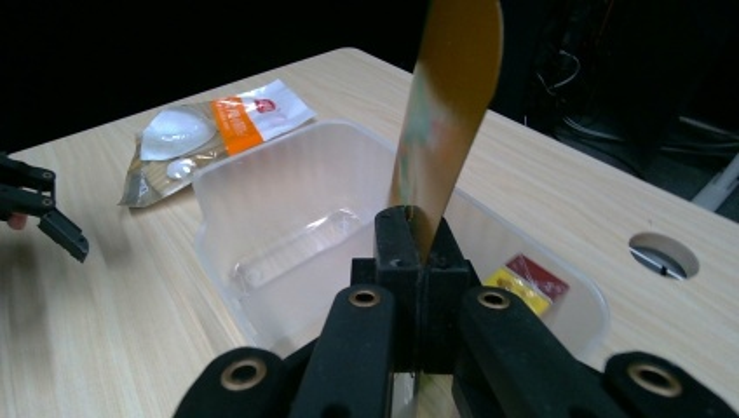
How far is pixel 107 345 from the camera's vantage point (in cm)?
26.5

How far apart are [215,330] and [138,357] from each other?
0.169 ft

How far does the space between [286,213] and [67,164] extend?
0.996 feet

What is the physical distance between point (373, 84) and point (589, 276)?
0.386 m

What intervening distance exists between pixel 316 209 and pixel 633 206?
0.960 ft

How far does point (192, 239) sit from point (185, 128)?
0.147 metres

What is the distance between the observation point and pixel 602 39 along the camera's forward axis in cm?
153.8

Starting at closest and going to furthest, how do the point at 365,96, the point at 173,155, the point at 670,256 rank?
the point at 670,256 < the point at 173,155 < the point at 365,96

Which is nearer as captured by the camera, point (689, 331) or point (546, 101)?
point (689, 331)

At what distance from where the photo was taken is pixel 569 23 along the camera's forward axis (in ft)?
5.104

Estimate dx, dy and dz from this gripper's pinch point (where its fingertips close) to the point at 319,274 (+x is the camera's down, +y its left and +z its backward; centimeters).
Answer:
(3.7, 4.1, -13.9)

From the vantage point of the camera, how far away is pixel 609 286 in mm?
287

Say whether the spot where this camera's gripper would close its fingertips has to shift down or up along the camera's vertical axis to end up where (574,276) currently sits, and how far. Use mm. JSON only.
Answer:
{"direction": "down", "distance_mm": 27}

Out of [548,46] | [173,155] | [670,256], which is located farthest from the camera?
[548,46]

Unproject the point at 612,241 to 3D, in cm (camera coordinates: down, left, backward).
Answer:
(2.8, -20.7, -32.0)

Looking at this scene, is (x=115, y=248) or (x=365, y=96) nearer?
(x=115, y=248)

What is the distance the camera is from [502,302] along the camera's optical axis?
0.225ft

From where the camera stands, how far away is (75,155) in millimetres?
445

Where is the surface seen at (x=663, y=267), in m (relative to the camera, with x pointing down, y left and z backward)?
(0.048, -0.240, -0.306)

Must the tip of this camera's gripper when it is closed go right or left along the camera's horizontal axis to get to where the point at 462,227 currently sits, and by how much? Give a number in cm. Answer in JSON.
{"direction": "right", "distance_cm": 5.0}

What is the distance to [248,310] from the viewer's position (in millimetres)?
228

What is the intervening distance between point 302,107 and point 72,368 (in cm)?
31.7

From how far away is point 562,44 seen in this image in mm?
1585

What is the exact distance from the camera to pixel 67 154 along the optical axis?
0.448m

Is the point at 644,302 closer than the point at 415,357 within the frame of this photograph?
No

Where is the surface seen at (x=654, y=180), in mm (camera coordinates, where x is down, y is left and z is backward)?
(-113, -1130, -1488)

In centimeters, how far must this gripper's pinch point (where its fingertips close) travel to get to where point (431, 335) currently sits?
4.0
